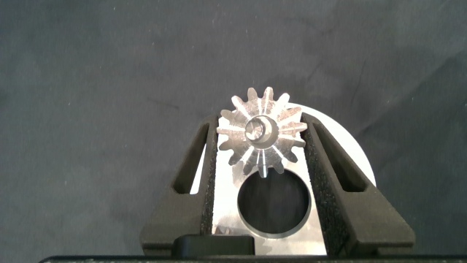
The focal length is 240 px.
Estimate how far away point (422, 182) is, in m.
0.163
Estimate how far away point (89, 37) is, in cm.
17.6
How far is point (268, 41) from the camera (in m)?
0.167
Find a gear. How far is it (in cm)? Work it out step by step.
Pixel: (263, 128)
Edges: (257, 166), (267, 88)
Span in the image = √((267 − 257)² + (166 − 88)²) = 79 px
Physical span ≈ 3.7 cm
Distance = focal length × physical span / span in the image = 240 × 3.7 / 79 = 11.2 cm
